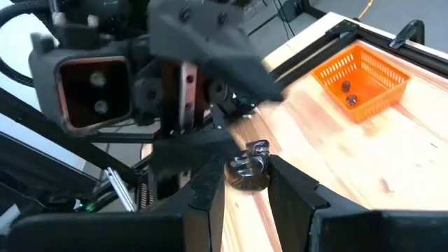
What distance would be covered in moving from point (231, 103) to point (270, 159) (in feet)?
1.683

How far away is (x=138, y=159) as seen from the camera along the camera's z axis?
1014 millimetres

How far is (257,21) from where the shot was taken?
2892 millimetres

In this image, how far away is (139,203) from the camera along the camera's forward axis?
0.592m

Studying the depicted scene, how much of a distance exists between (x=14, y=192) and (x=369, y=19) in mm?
2361

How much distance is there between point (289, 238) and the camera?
0.077 meters

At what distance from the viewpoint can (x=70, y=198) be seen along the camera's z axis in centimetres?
71.0

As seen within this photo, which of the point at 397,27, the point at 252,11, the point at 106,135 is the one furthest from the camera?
the point at 252,11

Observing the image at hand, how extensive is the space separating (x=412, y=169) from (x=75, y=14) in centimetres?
44.0

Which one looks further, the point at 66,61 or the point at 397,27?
the point at 397,27

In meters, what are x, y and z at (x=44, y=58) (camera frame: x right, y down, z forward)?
(-0.097, -0.036, 0.119)

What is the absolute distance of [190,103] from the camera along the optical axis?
0.160m

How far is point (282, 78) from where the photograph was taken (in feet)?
2.000

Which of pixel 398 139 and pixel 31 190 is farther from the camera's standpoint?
pixel 31 190

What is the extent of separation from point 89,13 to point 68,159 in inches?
115.12

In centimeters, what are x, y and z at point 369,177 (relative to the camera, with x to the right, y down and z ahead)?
(22.8, 8.4, 36.2)

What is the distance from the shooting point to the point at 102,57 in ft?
0.434
